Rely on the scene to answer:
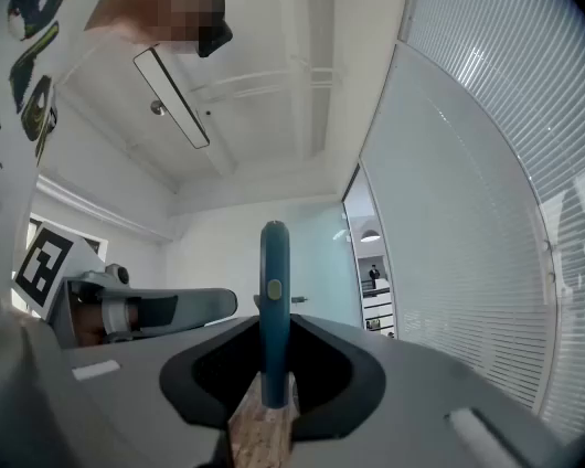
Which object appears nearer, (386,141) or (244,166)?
(386,141)

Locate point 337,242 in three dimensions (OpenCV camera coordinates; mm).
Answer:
(640, 118, 2344)

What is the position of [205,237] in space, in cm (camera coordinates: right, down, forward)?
(-140.6, 6.4, 248.4)

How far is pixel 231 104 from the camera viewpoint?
183.9 centimetres

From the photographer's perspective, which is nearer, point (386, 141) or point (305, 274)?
point (386, 141)

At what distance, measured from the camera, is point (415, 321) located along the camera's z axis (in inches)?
36.74

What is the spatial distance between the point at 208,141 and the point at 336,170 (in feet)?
6.094

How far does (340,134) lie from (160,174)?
3130mm

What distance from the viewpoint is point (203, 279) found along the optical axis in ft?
7.495

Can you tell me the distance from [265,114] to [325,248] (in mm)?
2161

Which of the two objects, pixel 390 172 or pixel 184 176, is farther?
pixel 184 176

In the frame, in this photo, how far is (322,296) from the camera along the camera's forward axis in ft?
6.972

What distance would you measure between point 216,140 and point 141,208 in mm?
1658

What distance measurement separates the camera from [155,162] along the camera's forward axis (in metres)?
2.259

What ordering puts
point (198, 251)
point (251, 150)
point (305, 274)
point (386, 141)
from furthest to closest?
1. point (251, 150)
2. point (198, 251)
3. point (305, 274)
4. point (386, 141)

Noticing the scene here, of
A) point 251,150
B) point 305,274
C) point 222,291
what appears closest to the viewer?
point 222,291

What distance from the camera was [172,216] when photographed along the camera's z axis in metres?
2.651

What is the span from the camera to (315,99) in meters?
1.978

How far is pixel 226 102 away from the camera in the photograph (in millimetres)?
1791

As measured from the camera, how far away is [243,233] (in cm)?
245.9

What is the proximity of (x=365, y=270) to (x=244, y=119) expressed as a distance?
470.8 cm

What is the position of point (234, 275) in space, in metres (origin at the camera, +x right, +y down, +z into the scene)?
(-0.836, 0.605, 2.277)

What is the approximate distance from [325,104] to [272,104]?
77.6 centimetres
